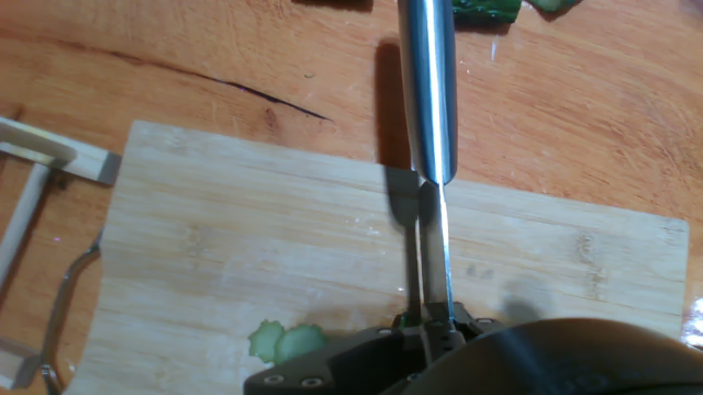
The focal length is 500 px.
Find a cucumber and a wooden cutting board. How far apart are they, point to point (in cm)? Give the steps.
Cucumber: at (265, 338), depth ≈ 27.4 cm
Wooden cutting board: at (255, 232), depth ≈ 28.7 cm
Offset across the image ≈ 5.8 cm
Depth offset = 28.7 − 27.4 = 1.3 cm
Distance = √(offset across the image² + depth offset²) = √(5.8² + 1.3²) = 5.9 cm
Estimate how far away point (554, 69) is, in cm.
32.2
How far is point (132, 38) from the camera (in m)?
0.325
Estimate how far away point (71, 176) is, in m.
0.312
